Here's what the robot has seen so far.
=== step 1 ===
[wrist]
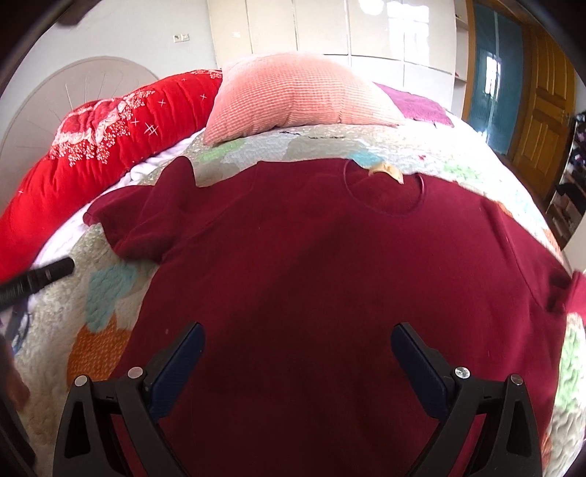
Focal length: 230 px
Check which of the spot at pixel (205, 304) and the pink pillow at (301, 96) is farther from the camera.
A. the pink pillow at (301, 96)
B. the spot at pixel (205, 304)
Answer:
A. the pink pillow at (301, 96)
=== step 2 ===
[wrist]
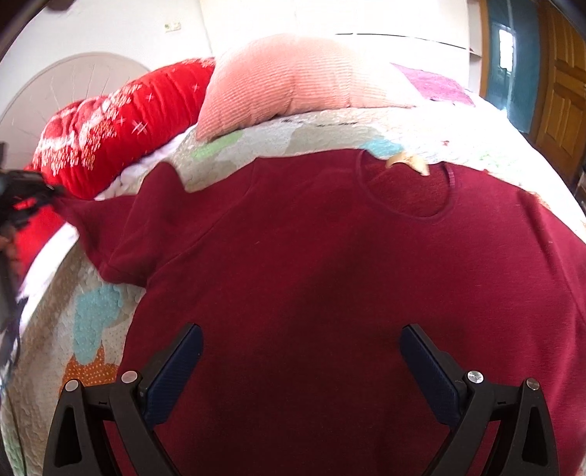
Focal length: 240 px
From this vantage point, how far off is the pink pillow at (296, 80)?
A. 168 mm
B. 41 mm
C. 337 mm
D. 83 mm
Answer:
C. 337 mm
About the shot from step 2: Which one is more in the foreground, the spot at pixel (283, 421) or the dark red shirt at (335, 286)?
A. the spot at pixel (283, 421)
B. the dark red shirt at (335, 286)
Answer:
A. the spot at pixel (283, 421)
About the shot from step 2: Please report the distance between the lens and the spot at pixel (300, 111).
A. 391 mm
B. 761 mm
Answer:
A. 391 mm
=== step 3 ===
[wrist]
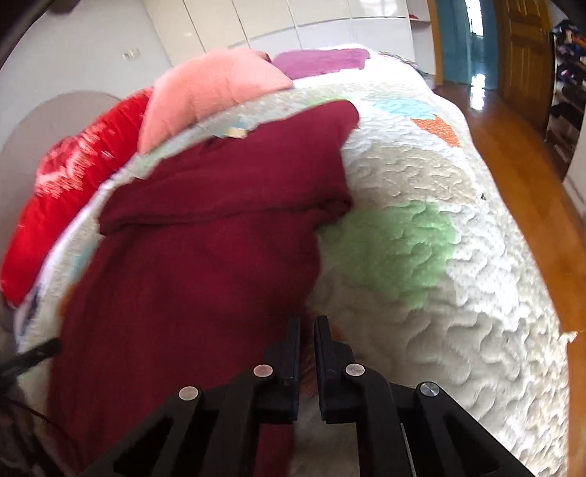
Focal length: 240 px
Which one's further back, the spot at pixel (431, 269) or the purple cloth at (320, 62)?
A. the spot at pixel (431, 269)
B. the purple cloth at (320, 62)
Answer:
B. the purple cloth at (320, 62)
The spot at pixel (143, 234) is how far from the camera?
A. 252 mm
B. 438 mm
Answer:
A. 252 mm
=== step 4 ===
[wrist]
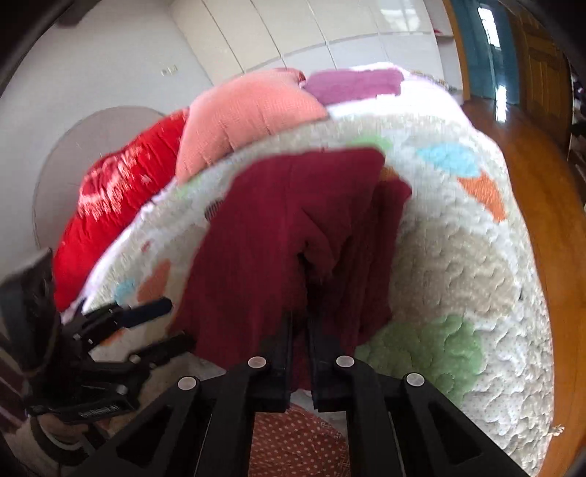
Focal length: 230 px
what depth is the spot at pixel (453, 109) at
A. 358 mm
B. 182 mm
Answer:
A. 358 mm
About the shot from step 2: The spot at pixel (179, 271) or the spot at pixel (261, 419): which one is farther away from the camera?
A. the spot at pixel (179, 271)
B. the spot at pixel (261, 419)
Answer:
A. the spot at pixel (179, 271)
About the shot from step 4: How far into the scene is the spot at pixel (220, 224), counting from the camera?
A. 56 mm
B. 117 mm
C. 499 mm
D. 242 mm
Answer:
D. 242 mm
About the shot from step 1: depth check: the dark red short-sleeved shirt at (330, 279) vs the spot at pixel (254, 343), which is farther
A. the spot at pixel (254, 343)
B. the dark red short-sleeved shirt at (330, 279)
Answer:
B. the dark red short-sleeved shirt at (330, 279)
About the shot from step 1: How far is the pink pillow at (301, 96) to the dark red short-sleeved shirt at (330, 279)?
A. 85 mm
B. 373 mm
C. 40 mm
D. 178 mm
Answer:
B. 373 mm
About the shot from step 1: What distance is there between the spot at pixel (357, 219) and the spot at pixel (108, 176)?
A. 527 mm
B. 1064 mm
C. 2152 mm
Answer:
A. 527 mm
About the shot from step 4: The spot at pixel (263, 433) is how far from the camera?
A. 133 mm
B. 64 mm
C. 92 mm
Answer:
A. 133 mm
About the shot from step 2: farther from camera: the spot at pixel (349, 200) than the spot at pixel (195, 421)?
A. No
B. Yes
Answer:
B. Yes
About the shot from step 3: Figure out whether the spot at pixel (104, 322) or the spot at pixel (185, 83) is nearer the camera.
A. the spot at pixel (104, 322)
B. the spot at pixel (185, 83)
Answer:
A. the spot at pixel (104, 322)
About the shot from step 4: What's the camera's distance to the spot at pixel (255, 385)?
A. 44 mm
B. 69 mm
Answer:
B. 69 mm
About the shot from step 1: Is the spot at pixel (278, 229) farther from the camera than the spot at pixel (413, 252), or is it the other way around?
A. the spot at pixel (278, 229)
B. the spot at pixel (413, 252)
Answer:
A. the spot at pixel (278, 229)
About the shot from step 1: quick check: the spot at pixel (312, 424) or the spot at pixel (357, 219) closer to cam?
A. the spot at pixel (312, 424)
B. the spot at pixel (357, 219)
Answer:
A. the spot at pixel (312, 424)
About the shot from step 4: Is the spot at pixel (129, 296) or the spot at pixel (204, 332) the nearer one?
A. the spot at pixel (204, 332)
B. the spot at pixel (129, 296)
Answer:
A. the spot at pixel (204, 332)
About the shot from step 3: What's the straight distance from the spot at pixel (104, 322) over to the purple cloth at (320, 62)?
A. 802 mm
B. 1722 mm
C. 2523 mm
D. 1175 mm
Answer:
A. 802 mm
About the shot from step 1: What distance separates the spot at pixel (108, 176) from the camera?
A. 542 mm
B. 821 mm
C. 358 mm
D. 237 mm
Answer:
C. 358 mm
